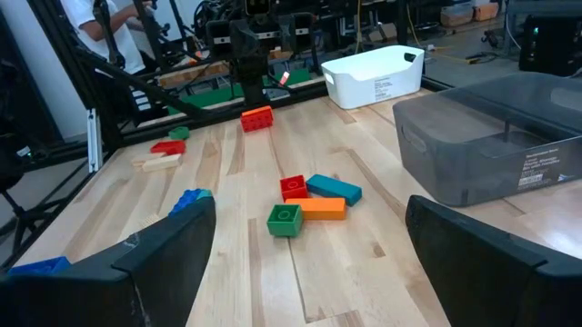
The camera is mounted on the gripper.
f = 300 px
Operator: What is the small green cube seen at (285,218)'s position relative to the fingertips, in the tool frame?
A. 1.6 centimetres left; 11.5 centimetres down; 18.6 centimetres forward
B. 1.6 centimetres left; 11.5 centimetres up; 18.6 centimetres forward
Robot: A. 1.6 centimetres left; 11.5 centimetres down; 18.6 centimetres forward
Operator: Check: the orange bar seen at (320,208) lies to the left of the end effector?
A. No
B. Yes
Robot: A. No
Operator: Lateral offset direction of the blue block seen at (324,185) relative to the TCP: left or right?
A. left
B. right
Robot: B. right
